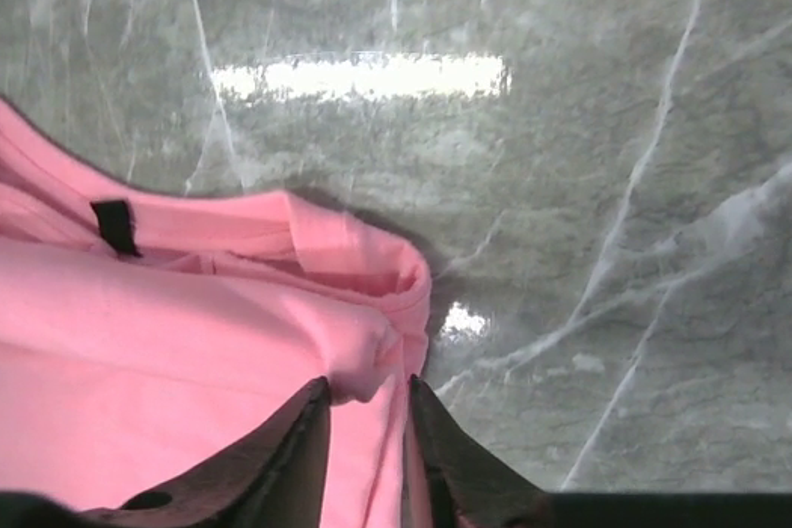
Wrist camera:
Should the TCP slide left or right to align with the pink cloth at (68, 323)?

left

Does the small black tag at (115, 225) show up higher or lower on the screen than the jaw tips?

higher

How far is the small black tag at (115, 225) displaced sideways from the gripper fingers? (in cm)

left 9.4 cm

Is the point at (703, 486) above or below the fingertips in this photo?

below

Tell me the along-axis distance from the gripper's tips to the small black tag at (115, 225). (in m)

0.081 m

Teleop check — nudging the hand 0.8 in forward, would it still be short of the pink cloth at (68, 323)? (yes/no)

yes

